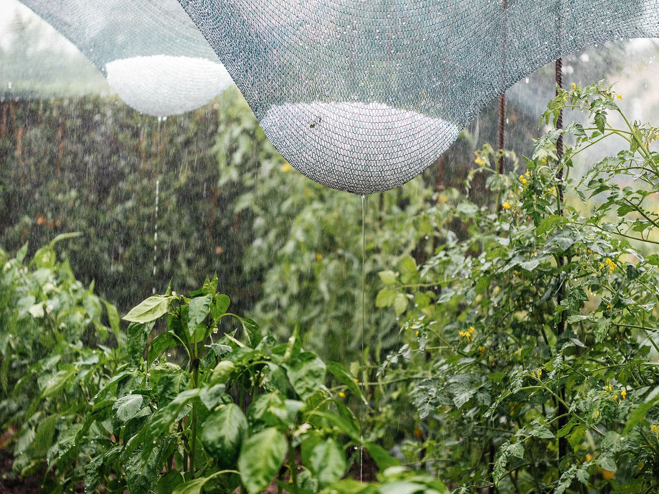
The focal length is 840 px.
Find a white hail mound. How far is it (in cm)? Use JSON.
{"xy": [166, 82], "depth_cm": 269.6}
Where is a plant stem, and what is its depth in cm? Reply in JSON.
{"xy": [194, 410], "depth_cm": 176.9}
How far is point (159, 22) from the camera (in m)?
2.634
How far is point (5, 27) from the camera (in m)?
3.237
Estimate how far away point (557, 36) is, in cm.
214.6
